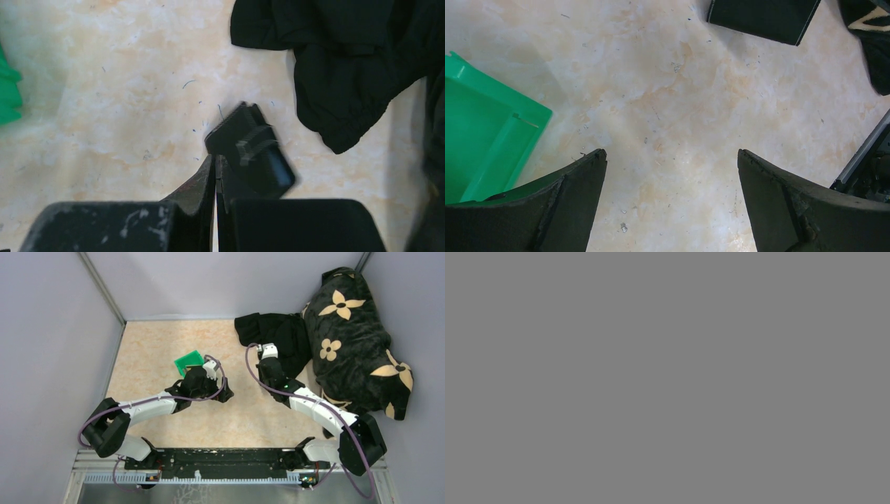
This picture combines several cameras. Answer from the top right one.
The lateral move that lines the hand up with the green bin near column 482, row 142 is 150 mm to the left.
The remaining forward travel before the fingers are even with the green bin near column 482, row 142 is 23 mm.
